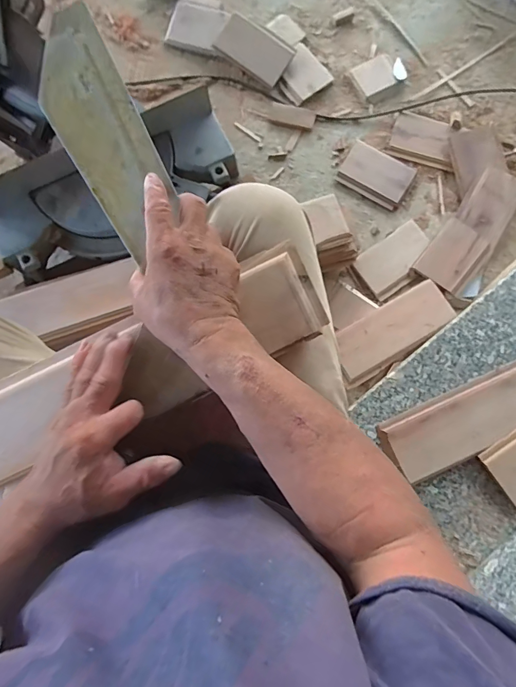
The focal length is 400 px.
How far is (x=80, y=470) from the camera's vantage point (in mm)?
332

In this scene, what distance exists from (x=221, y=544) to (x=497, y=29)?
1.136 m

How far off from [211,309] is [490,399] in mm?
477

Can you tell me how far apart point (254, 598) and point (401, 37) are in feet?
3.536

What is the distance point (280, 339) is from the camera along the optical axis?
0.393 metres

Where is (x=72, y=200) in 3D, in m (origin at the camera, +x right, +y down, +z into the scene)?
(-0.324, -0.249, 0.699)

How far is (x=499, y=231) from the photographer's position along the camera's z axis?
2.483 ft

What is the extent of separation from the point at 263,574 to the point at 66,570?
0.181 meters

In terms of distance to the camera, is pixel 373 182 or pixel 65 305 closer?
pixel 65 305

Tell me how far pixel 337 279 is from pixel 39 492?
60.0 cm

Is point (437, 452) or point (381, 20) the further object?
point (381, 20)

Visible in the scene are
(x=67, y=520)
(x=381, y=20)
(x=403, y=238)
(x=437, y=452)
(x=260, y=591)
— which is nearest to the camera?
(x=260, y=591)

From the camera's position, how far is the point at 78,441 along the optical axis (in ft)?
1.083

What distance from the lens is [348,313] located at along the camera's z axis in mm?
760

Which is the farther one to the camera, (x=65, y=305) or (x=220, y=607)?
(x=65, y=305)

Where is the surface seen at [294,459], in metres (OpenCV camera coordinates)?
(0.028, 0.090, 0.308)

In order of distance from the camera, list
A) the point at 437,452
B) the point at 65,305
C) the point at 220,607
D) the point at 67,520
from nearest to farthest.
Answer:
the point at 220,607 < the point at 67,520 < the point at 437,452 < the point at 65,305

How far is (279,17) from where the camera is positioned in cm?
86.8

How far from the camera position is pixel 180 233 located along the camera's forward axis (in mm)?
344

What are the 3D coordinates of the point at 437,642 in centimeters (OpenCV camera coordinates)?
(9.1, 15.1, 20.3)

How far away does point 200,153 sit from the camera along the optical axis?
70.6 centimetres

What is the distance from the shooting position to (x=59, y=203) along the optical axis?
2.284ft

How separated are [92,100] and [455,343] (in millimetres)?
576
